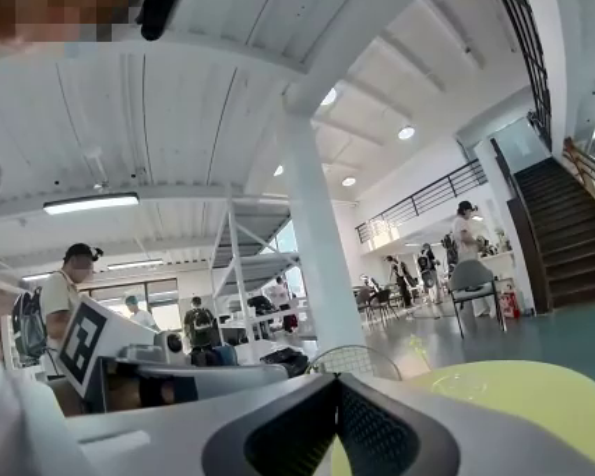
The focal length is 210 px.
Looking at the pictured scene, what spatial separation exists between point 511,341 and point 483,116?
6.571 metres

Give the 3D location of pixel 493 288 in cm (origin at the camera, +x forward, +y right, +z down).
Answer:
(151.6, 194.9, 44.9)

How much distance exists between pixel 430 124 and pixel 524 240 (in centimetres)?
593.0

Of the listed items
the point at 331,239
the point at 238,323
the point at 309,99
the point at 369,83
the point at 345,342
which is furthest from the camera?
the point at 369,83

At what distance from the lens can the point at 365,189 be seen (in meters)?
8.279

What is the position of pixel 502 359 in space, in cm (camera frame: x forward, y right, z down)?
(89.2, 141.2, 82.4)

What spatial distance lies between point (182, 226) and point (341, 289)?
351.4 centimetres

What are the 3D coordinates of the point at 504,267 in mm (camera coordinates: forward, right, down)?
(1688, 2336, 255)

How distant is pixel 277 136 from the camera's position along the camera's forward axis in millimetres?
1860

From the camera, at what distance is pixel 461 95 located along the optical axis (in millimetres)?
4611

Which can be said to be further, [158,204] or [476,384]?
[158,204]

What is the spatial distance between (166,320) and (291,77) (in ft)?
19.196

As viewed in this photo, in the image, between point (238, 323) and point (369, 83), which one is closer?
point (238, 323)

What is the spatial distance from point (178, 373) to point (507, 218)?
2786 millimetres

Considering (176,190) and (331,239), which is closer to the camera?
(331,239)

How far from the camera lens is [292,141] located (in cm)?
166.3

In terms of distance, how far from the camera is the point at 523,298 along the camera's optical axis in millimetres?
1388

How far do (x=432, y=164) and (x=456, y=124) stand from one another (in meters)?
1.432

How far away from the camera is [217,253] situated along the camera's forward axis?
94.49 inches

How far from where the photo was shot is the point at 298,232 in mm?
1531

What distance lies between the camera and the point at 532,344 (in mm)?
843

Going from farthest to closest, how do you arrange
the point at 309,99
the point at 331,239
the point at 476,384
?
the point at 309,99, the point at 331,239, the point at 476,384

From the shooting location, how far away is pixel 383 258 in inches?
288.55
